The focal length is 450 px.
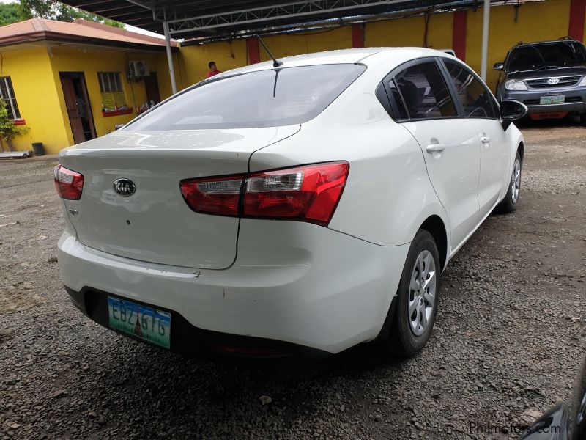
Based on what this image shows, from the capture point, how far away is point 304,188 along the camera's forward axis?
1.56 meters

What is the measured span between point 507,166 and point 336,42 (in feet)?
40.3

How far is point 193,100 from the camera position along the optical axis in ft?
8.38

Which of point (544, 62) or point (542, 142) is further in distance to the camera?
point (544, 62)

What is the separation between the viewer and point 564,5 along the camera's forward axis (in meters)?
12.7

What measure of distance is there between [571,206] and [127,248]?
4.36 metres

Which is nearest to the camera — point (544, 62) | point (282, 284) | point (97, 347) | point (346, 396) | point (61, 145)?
point (282, 284)

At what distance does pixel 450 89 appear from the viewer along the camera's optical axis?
285cm

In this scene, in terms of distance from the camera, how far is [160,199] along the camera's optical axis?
5.65 feet

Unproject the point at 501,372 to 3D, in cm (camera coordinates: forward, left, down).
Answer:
(212, -97, 71)

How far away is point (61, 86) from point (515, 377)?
45.6 ft

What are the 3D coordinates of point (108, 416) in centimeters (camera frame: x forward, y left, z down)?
(202, 82, 87)

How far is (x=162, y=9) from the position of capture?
1270 centimetres

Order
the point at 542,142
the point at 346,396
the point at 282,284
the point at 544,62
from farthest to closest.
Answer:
1. the point at 544,62
2. the point at 542,142
3. the point at 346,396
4. the point at 282,284

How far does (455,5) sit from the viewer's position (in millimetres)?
13312

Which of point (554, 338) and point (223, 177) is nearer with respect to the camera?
point (223, 177)

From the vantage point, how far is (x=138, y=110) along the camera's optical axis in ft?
52.5

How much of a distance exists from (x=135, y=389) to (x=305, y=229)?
1.30m

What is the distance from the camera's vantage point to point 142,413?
203 cm

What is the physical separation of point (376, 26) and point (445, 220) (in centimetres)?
1352

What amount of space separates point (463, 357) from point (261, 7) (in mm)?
12446

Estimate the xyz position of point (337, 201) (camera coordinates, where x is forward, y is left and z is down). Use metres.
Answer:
(1.64, -0.16, -0.07)

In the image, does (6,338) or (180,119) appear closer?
(180,119)
